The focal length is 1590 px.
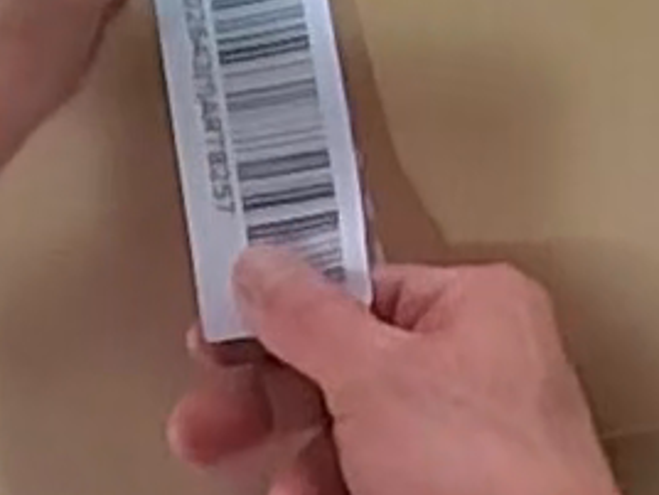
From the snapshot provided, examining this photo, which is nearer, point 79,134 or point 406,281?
point 406,281

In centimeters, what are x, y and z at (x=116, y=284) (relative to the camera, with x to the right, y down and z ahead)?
(-5.8, 1.0, 43.4)

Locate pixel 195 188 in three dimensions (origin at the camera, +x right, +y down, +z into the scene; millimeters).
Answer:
(-35, -15, 410)

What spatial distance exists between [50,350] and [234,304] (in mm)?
68

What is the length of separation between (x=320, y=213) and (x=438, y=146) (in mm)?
39

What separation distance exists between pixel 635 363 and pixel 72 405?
0.153 m

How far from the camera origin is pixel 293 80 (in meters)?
0.416

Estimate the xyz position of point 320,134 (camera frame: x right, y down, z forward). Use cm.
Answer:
(-0.2, -2.9, 41.3)

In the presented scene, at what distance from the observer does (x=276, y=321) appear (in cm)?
38.6

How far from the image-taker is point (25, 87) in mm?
386

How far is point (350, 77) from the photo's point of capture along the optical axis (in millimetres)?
422

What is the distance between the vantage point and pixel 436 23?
422mm

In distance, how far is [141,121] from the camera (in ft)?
1.414

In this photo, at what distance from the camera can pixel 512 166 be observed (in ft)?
1.390

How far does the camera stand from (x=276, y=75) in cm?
41.6

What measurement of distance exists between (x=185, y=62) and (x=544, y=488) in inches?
6.05

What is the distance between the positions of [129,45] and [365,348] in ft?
0.399

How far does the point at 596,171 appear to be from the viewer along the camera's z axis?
0.423 meters
